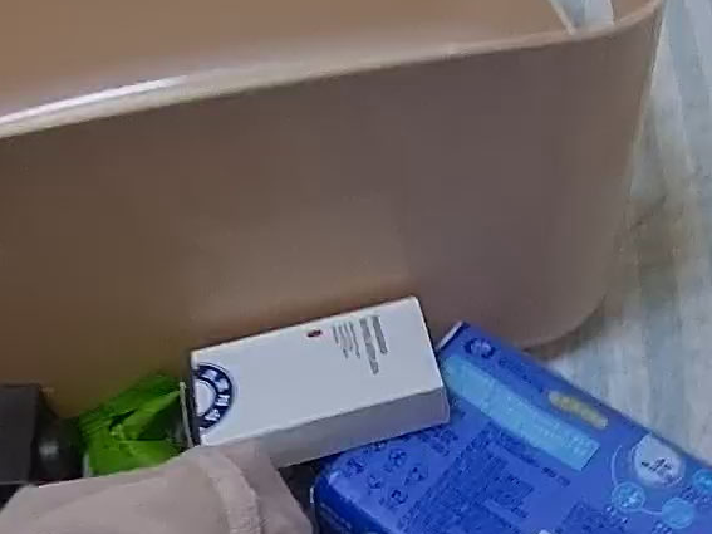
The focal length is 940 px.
A person stands in front of the camera, facing it. Which of their hands, left or right, is nearer to the blue box at [535, 501]?
Answer: left
Would placing the white box at [324, 382] require less free space than placing the tan plastic bin at [209, 215]?
Answer: yes
Which side of centre would the tan plastic bin at [209, 215] appear on in a copy of this photo wrongly mirrored left-to-right twice, right or left?
Answer: left
